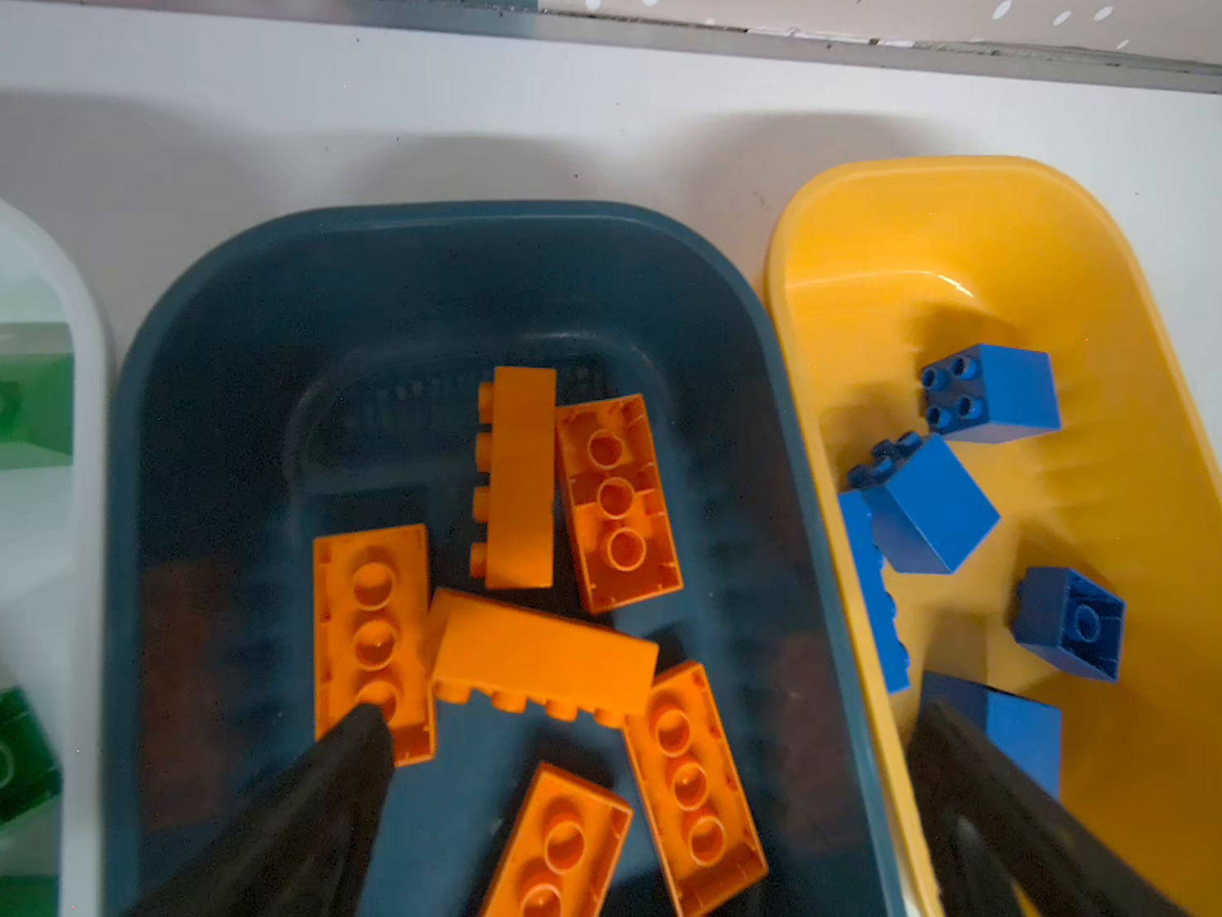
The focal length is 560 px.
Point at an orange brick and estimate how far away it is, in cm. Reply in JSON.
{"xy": [697, 811], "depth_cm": 18.4}
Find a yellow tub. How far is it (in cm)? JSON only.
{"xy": [929, 257], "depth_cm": 25.7}
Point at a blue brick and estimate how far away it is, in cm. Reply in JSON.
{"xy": [991, 385], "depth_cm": 22.6}
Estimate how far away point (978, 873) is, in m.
0.079
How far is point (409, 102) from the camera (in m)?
0.227
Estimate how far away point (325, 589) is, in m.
0.168
